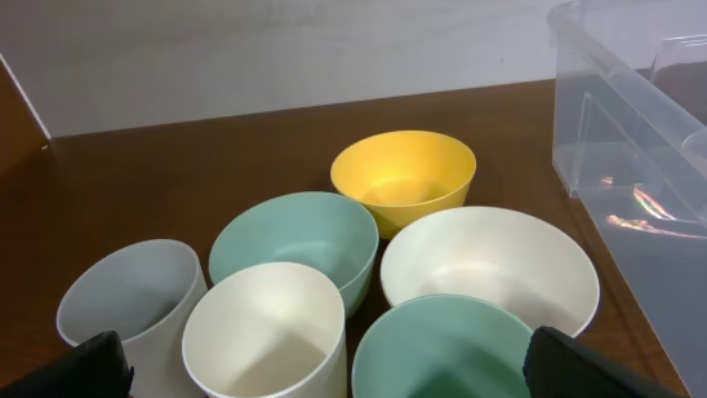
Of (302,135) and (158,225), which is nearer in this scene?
(158,225)

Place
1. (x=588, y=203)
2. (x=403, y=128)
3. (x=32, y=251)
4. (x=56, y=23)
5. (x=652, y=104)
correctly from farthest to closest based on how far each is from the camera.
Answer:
1. (x=56, y=23)
2. (x=403, y=128)
3. (x=32, y=251)
4. (x=588, y=203)
5. (x=652, y=104)

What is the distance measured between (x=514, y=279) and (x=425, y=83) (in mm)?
363

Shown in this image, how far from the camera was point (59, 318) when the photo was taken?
0.662 feet

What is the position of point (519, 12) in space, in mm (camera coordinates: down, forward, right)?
(-230, 527, 204)

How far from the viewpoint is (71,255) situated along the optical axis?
39.1 cm

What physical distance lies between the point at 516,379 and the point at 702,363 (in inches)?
3.52

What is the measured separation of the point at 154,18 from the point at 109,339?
1.888 ft

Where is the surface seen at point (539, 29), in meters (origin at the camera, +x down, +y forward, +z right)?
(-0.213, 0.538, 0.234)

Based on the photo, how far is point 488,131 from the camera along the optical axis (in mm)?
479

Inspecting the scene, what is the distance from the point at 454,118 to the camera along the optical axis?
1.696ft

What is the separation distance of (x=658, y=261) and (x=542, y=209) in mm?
134

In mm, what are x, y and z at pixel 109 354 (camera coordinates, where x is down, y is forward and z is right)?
(33, 85, -52)

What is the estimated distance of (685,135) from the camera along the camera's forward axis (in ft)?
0.571

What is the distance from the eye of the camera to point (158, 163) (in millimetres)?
528

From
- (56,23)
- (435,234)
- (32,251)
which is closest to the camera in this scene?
(435,234)

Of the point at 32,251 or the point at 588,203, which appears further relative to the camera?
the point at 32,251

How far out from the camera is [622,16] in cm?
34.5

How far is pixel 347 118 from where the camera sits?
1.835 feet

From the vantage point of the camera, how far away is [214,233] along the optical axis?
0.390 metres

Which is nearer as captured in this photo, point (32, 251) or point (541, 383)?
point (541, 383)

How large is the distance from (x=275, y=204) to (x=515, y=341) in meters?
0.207

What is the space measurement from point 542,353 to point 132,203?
465mm
